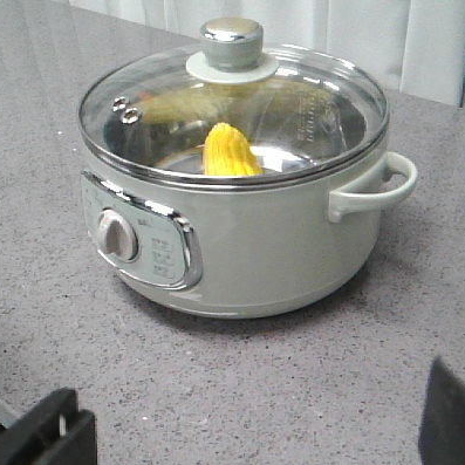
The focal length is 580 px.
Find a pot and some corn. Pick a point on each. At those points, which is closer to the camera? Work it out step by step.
Pot: at (259, 245), depth: about 39.1 cm
Corn: at (227, 157), depth: about 47.8 cm
Depths: 39.1 < 47.8
Closer to the camera: pot
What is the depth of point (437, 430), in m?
0.106
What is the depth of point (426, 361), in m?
0.429
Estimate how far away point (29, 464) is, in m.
0.088
